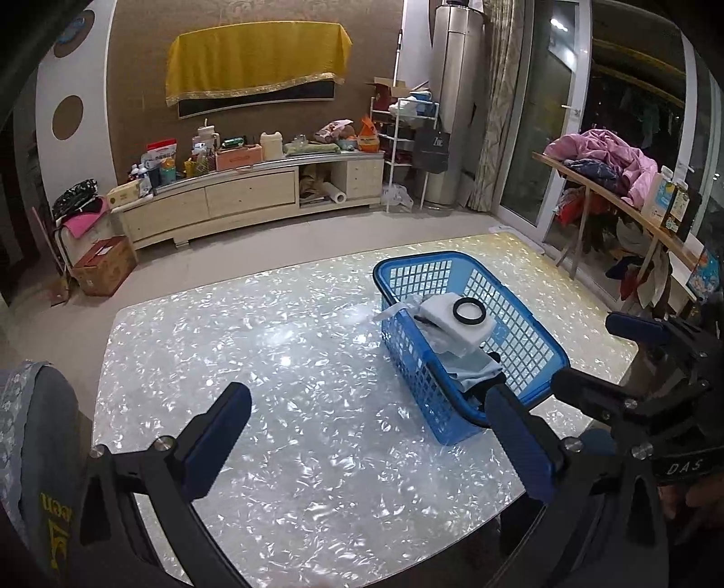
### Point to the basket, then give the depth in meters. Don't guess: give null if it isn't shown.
column 534, row 344, 0.32 metres

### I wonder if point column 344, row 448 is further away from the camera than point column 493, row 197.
nope

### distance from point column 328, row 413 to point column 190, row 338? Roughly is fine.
Roughly 0.28 metres in a straight line.

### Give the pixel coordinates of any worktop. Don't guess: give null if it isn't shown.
column 281, row 362

